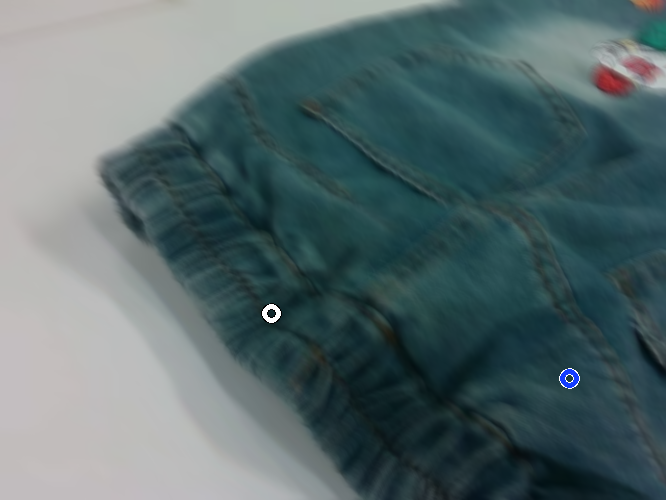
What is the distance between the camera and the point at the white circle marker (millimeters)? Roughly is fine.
240 millimetres, roughly.
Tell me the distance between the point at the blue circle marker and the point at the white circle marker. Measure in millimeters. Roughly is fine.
108 millimetres
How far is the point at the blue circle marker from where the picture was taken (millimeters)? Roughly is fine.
219 millimetres, roughly.
